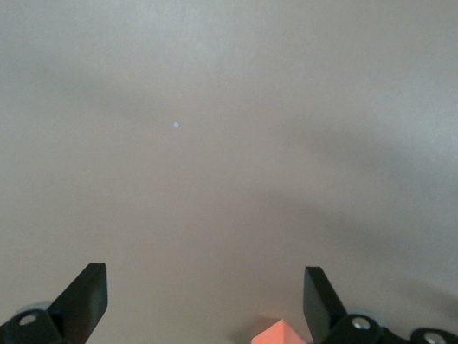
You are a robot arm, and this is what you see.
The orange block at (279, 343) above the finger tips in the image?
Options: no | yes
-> no
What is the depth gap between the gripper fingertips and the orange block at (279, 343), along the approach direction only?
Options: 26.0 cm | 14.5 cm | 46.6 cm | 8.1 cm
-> 26.0 cm
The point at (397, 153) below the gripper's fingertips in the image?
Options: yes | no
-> no
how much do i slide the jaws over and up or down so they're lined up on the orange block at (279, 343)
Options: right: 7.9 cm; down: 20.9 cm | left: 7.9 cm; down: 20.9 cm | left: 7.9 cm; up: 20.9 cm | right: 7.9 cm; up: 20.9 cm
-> right: 7.9 cm; down: 20.9 cm
